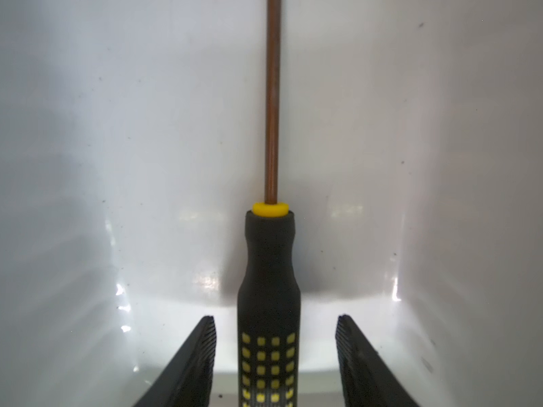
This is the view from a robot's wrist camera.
1. What distance is the surface at [431, 44] from the camera at? Give it in cm.
7.6 centimeters
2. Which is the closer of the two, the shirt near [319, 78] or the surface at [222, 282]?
not in frame
3. i need the depth for the surface at [436, 138]
Give it in cm.
8.3 centimeters
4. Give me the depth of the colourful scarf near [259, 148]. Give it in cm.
not in view
